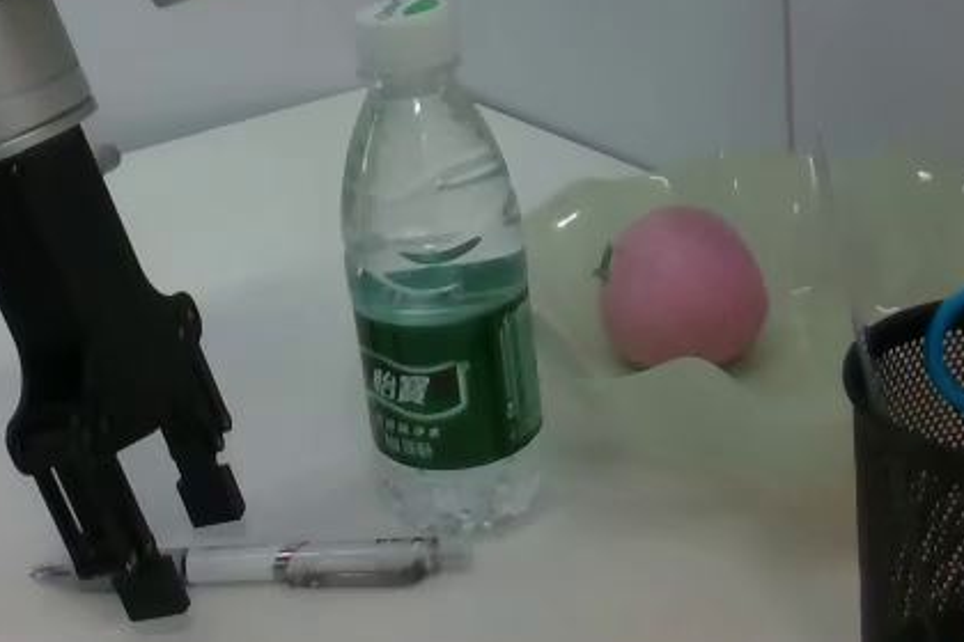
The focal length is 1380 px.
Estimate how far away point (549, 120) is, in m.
0.862
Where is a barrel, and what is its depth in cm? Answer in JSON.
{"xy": [313, 558], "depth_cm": 45.9}
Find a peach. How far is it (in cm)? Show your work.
Position in the image: (682, 287)
Endpoints: (602, 287), (765, 287)
Size in pixels = 765 - 602 = 163 px
True size ≈ 6.2 cm
Depth = focal length · true size / size in pixels = 1380 · 6.2 / 163 = 52.5 cm
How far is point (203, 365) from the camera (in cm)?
45.6
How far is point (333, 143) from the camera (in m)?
0.899
